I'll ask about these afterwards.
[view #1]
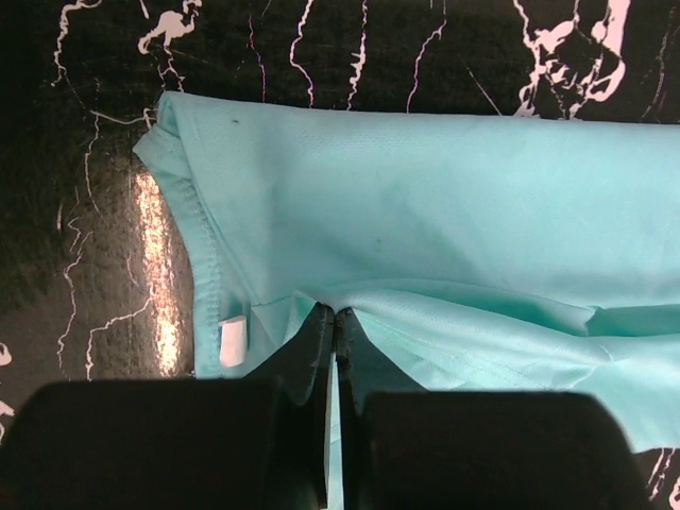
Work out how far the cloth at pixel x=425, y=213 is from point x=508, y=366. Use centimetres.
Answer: 9.4cm
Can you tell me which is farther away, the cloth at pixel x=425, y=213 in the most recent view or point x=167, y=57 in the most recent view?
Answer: the cloth at pixel x=425, y=213 in the most recent view
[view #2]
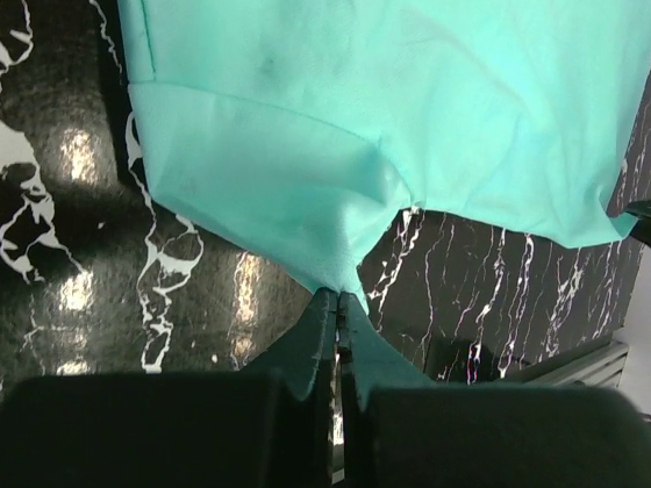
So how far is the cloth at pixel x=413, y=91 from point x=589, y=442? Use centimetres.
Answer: 25.5cm
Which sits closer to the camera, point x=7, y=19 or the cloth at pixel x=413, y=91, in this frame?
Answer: point x=7, y=19
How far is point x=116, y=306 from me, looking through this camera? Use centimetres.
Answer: 18.9cm
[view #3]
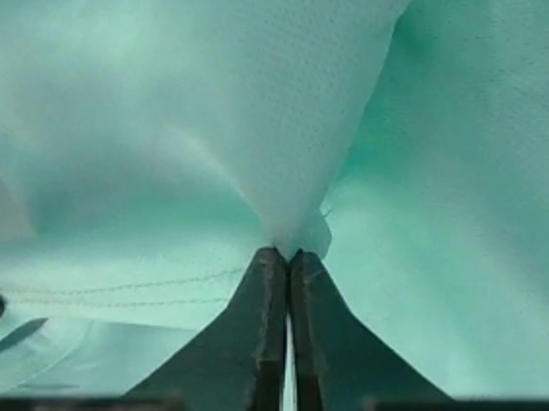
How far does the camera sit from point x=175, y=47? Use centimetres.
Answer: 18.7cm
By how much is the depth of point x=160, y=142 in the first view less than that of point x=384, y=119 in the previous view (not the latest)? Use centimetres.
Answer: 8.8cm
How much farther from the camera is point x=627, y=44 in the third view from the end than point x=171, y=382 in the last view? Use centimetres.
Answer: 10.8cm
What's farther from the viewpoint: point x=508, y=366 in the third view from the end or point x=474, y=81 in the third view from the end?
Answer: point x=508, y=366 in the third view from the end
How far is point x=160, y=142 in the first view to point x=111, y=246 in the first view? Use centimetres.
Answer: 5.1cm
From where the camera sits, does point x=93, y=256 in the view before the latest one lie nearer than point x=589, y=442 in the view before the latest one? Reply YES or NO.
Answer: NO
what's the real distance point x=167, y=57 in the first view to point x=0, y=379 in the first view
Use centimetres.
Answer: 16.2cm
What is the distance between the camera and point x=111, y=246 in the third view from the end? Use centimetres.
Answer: 17.7cm
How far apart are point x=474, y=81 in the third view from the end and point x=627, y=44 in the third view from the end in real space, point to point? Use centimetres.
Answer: 7.9cm
